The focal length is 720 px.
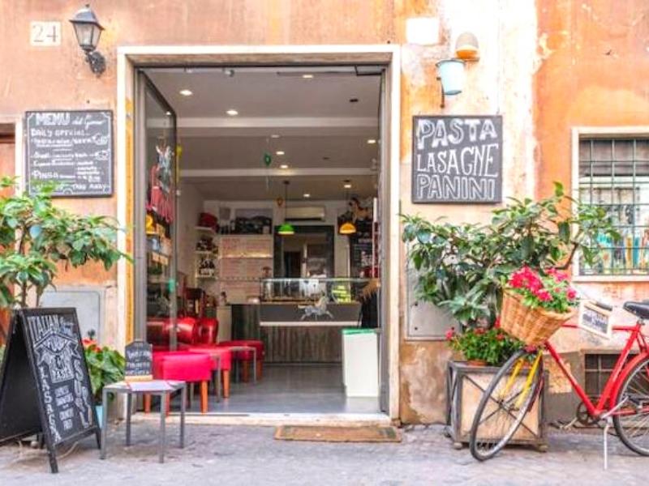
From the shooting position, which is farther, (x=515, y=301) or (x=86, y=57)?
(x=86, y=57)

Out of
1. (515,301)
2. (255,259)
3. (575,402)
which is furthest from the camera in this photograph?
(255,259)

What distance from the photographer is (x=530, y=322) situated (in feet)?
15.5

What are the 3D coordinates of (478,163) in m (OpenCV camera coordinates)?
(1.29, -0.67, 6.06)

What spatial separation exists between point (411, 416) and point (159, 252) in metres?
2.95

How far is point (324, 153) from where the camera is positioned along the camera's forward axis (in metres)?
11.2

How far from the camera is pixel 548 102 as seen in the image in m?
6.08

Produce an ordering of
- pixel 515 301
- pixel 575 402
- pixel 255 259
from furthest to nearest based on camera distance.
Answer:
1. pixel 255 259
2. pixel 575 402
3. pixel 515 301

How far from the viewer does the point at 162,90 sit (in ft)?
25.3

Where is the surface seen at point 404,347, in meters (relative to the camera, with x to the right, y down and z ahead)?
(0.67, 0.88, 6.04)

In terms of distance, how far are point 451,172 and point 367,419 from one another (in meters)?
2.21

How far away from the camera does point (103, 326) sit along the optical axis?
608 cm

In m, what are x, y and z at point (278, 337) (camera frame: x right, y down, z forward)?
(-0.68, 1.41, 10.77)

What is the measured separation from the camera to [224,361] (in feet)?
23.6

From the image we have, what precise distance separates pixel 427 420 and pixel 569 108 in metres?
2.88

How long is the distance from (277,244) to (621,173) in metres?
10.9

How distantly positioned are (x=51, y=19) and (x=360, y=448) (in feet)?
14.4

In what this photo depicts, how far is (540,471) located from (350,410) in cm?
214

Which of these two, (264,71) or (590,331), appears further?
(264,71)

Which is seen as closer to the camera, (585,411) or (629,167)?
(585,411)

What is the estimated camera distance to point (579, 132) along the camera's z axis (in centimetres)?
604

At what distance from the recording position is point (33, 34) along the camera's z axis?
20.2 ft

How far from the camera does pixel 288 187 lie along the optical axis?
561 inches
